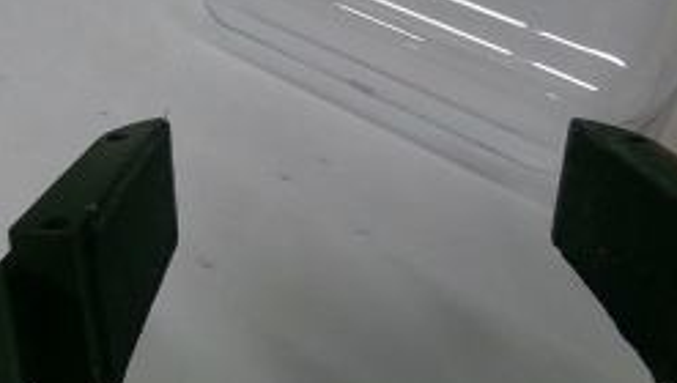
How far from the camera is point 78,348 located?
0.223 ft

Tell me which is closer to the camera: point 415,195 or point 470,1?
point 415,195

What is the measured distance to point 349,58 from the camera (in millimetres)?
161

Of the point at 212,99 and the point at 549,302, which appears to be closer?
the point at 549,302

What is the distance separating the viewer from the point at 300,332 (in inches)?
4.91

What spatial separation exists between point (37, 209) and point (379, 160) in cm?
8.9

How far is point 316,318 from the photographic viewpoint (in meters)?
0.126

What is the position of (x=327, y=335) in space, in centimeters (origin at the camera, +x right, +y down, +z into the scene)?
(-0.2, 2.9, 12.4)

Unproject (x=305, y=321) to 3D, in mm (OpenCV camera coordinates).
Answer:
(-7, 27, 126)

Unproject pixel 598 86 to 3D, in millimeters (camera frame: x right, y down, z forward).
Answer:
(67, -27, 154)

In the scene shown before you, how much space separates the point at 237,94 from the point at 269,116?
12mm

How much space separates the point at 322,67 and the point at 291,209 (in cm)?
4.4

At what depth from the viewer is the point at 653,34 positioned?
162mm

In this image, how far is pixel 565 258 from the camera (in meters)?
0.098

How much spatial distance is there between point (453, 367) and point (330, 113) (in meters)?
0.067

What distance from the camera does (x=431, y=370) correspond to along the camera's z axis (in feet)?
0.395

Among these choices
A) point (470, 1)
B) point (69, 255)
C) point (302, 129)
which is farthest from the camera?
point (470, 1)

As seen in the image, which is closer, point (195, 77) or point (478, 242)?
point (478, 242)

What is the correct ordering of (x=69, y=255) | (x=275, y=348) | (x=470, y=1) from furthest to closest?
(x=470, y=1) → (x=275, y=348) → (x=69, y=255)

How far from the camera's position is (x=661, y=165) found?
0.081 m

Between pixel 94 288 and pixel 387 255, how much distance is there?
2.96 inches

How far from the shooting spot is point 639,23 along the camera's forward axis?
0.538 feet
